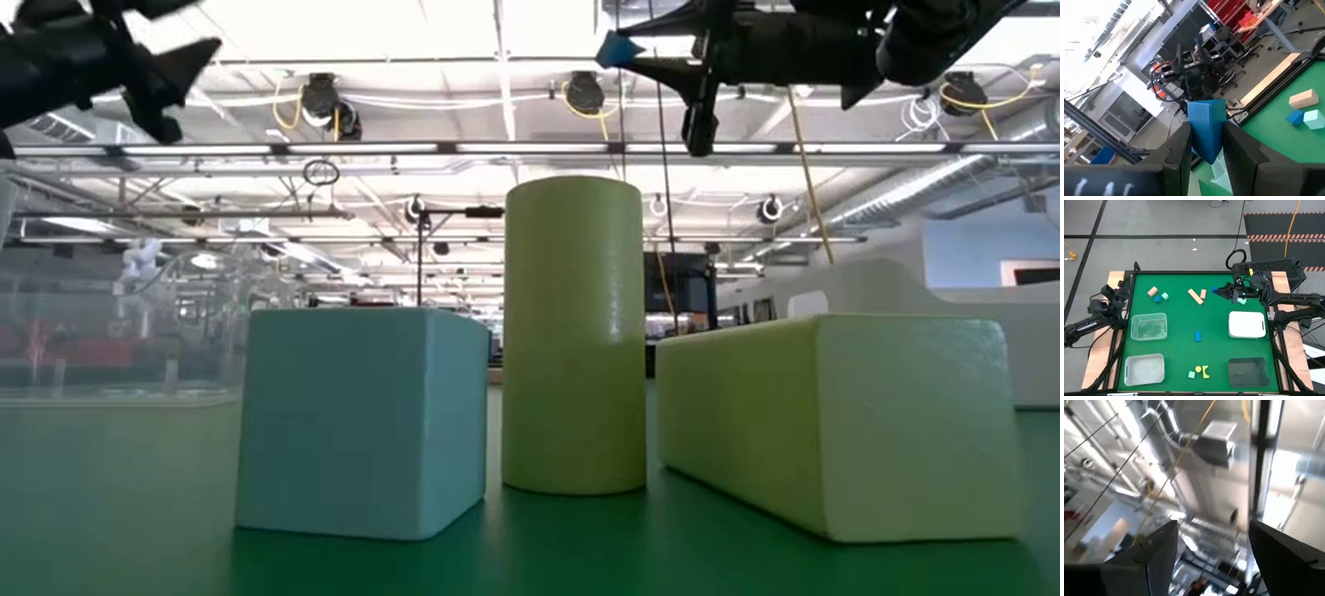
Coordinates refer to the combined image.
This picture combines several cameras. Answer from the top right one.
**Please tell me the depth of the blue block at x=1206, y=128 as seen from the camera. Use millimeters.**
Approx. 92 mm

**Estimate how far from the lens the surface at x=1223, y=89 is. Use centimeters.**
Approx. 370.2 cm

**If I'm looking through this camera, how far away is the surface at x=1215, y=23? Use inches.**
Approx. 151.3 in

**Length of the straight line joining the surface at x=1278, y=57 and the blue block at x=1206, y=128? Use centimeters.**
Approx. 303.8 cm

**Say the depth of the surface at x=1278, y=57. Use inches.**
Approx. 108.9 in

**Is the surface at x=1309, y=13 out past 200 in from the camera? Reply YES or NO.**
NO

